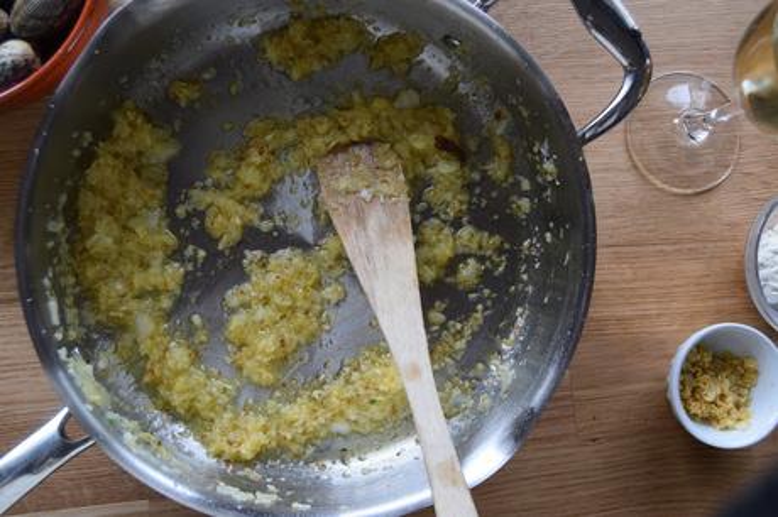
[request] Checking: how far is the minced garlic at pixel (x=717, y=387) from my camera right now?
A. 49.8 cm B. 84.8 cm
[reply] B.
[request] Checking: how far is the glass stem from my camera right now?
A. 42.7 cm B. 179.5 cm C. 87.6 cm
[reply] C.
[request] Work out how far the glass base is from the camera's viewpoint.
A. 142.0 cm B. 54.6 cm C. 88.0 cm
[reply] C.
[request] Where along the depth axis is the spot at (x=261, y=119), counting from the camera?
A. 86.4 cm B. 135.8 cm C. 213.3 cm D. 55.0 cm
[reply] A.
[request] Give me the depth of the spot at (x=393, y=203).
A. 83.9 cm B. 50.2 cm C. 18.0 cm D. 30.1 cm
[reply] A.
[request] Any idea how far the glass base at pixel (x=680, y=137) is from the minced garlic at pixel (x=717, y=387)?
A. 6.4 cm B. 14.0 cm
[reply] B.
[request] the depth at the spot at (x=723, y=105)?
A. 776.5 cm B. 87.0 cm C. 374.3 cm D. 180.5 cm
[reply] B.
